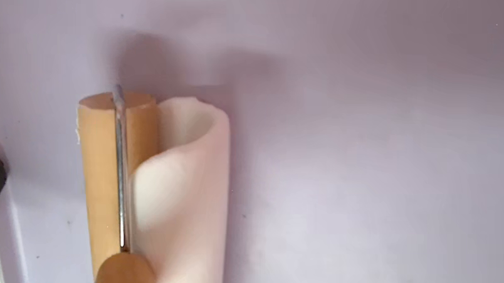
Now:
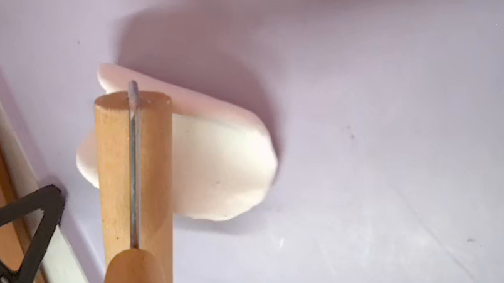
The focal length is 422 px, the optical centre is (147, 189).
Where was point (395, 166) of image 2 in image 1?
out of view
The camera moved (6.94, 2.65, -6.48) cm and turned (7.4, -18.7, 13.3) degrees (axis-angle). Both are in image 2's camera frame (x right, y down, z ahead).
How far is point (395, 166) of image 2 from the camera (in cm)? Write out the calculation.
In image 1: out of view, so can't triangulate
Depth ≈ 15.9 cm
